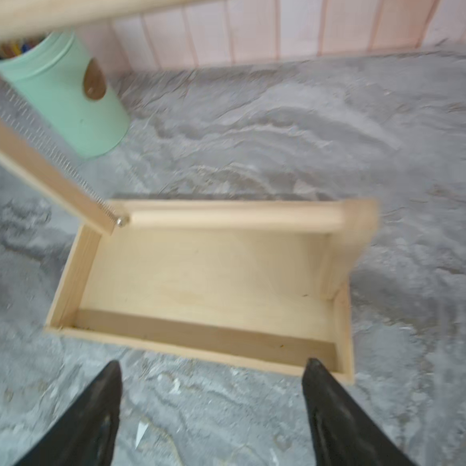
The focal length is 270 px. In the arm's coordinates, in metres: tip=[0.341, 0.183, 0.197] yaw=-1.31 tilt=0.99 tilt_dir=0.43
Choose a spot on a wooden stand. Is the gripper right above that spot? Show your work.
Wooden stand: at (215, 280)
Where the gripper would land: (264, 379)
Gap right in the picture ≈ -0.048 m
Gap up in the picture ≈ 0.092 m
Picture right, in the arm's axes = (cos(yaw), sin(yaw)) = (cos(-1.31), sin(-1.31)) = (0.258, -0.966)
Picture up, in the arm's axes = (-sin(yaw), cos(yaw)) = (0.966, 0.258)
Move = gap right × picture right + gap up × picture up = -0.048 × (0.258, -0.966) + 0.092 × (0.966, 0.258) = (0.076, 0.070) m
New position = tip + move = (0.341, 0.183) + (0.076, 0.070) = (0.417, 0.253) m
Distance to move = √(0.076² + 0.070²) = 0.103 m
Lined up (within 0.02 m)? 0.103 ≥ 0.02, so no
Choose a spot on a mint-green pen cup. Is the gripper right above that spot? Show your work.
Mint-green pen cup: at (50, 75)
Where the gripper would land: (264, 379)
Gap right in the picture ≈ -0.219 m
Gap up in the picture ≈ 0.301 m
Picture right, in the arm's axes = (cos(yaw), sin(yaw)) = (cos(-1.31), sin(-1.31)) = (0.258, -0.966)
Picture up, in the arm's axes = (-sin(yaw), cos(yaw)) = (0.966, 0.258)
Move = gap right × picture right + gap up × picture up = -0.219 × (0.258, -0.966) + 0.301 × (0.966, 0.258) = (0.234, 0.289) m
New position = tip + move = (0.341, 0.183) + (0.234, 0.289) = (0.575, 0.472) m
Distance to move = √(0.234² + 0.289²) = 0.372 m
Lined up (within 0.02 m)? 0.372 ≥ 0.02, so no
